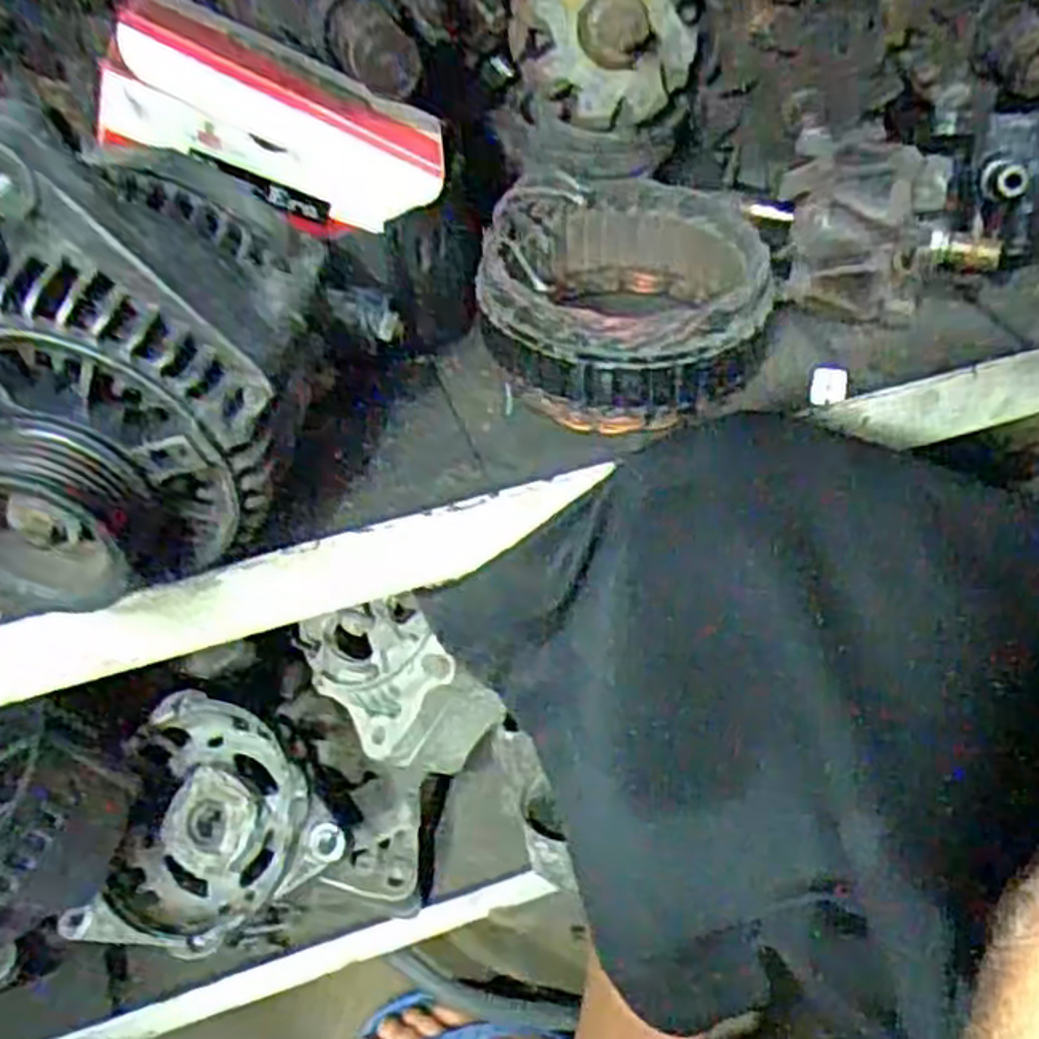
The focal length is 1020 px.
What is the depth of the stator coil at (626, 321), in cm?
46.9
